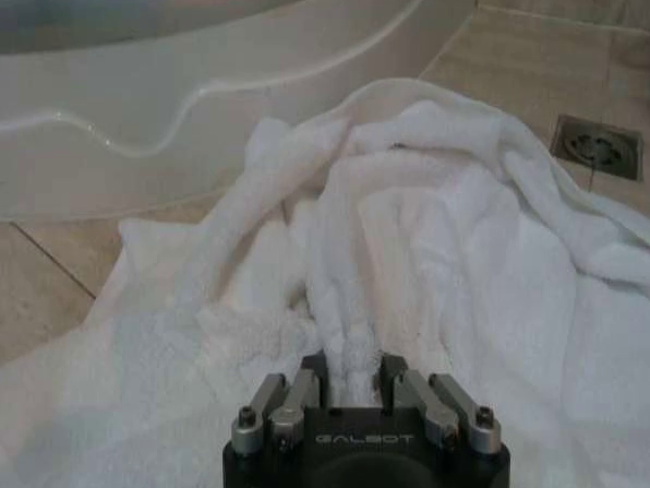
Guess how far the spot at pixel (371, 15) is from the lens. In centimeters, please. 46.6 cm
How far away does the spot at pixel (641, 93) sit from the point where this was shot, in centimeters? 48.8 cm
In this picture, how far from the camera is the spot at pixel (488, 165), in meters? 0.324 m
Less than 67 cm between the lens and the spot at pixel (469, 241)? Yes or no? yes
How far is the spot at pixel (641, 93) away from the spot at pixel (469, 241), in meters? 0.405 m
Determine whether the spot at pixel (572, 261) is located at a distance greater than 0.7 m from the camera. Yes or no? no
